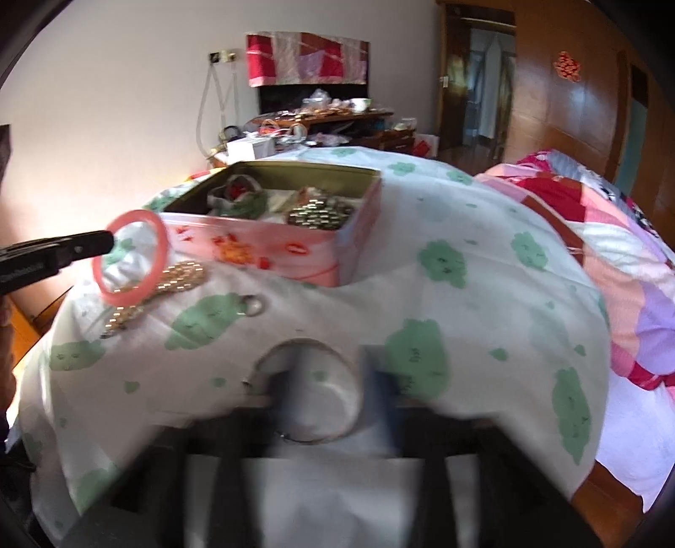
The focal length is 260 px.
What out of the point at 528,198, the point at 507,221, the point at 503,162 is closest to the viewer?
the point at 507,221

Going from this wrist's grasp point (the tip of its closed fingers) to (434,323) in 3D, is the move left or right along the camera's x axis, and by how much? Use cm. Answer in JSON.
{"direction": "right", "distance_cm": 7.0}

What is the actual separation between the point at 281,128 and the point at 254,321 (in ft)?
4.471

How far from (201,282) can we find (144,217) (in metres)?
0.075

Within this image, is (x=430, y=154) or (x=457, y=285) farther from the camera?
(x=430, y=154)

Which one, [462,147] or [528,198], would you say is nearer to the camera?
[528,198]

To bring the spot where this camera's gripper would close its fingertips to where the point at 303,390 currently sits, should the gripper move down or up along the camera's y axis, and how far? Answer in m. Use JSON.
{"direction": "down", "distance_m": 0.021}

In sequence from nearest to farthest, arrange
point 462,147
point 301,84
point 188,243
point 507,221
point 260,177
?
point 188,243 → point 507,221 → point 260,177 → point 301,84 → point 462,147

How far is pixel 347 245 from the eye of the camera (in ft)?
0.580

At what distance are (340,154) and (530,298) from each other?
1.243 ft

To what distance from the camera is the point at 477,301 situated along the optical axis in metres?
0.175

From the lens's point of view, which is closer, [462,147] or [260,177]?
[260,177]

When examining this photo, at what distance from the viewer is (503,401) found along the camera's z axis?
117mm

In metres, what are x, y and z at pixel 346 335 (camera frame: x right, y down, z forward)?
(0.011, 0.030, 0.162)

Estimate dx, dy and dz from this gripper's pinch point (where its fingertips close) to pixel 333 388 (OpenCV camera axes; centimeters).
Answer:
(0.1, 2.0, 0.7)

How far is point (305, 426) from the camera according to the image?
119 mm

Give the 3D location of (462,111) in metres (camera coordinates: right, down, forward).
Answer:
(1.842, -2.447, 2.610)

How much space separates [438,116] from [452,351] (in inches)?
125.96

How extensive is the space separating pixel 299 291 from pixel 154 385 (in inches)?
4.91

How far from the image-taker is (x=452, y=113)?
2466 mm

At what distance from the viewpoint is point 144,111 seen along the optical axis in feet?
2.744

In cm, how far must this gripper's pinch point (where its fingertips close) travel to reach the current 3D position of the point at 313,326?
4.2

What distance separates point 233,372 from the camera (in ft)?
0.471

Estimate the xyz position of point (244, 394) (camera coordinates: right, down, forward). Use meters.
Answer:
(-0.049, 0.062, 0.134)

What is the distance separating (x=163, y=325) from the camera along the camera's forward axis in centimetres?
16.7

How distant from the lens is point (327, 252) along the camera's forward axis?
0.569ft

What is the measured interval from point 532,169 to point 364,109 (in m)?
1.070
